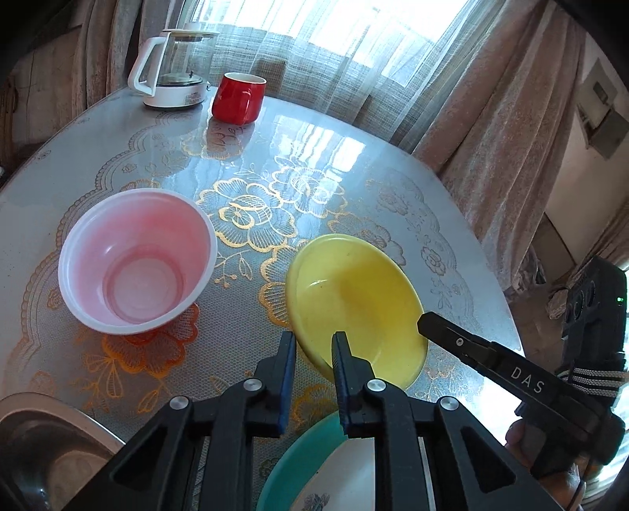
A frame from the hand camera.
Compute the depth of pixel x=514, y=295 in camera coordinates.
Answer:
61.1 in or so.
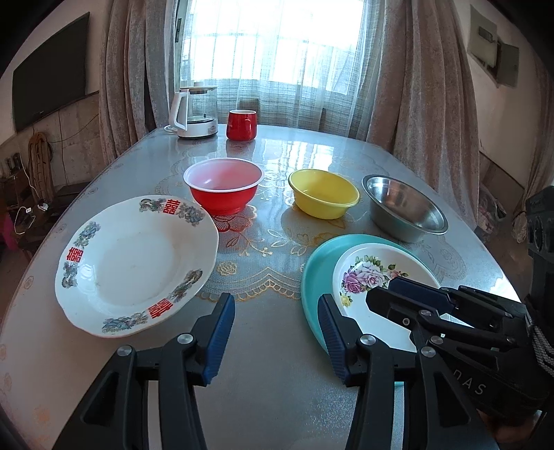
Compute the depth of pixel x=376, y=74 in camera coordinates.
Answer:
29.1 in or so.
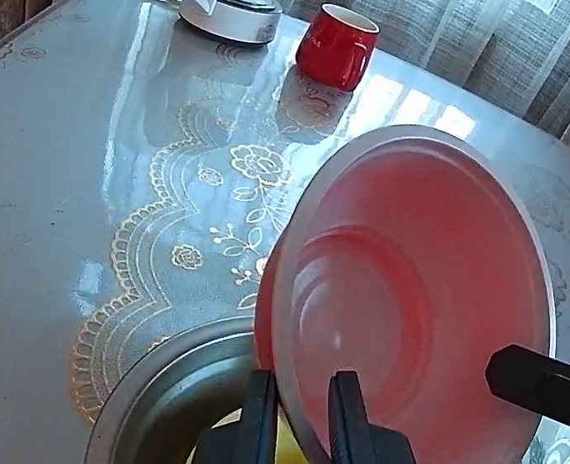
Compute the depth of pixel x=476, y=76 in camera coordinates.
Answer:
44.8 in or so.
